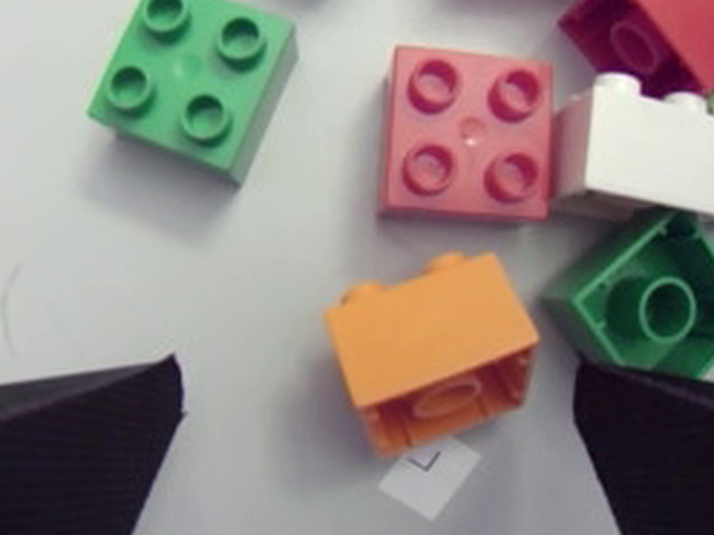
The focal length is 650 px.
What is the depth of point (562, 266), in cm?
14.0
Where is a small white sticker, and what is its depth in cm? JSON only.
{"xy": [433, 470], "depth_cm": 13.3}
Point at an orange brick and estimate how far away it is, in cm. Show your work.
Position in the image: (433, 332)
Edges: (347, 379), (529, 316)
Span in the image = √((529 − 347)² + (379 − 316)²) = 193 px
Real span ≈ 3.1 cm
Distance from the camera = focal length × real span ÷ span in the image = 650 × 3.1 ÷ 193 = 10.4 cm
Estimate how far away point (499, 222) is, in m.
0.13
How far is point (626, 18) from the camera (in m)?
0.13
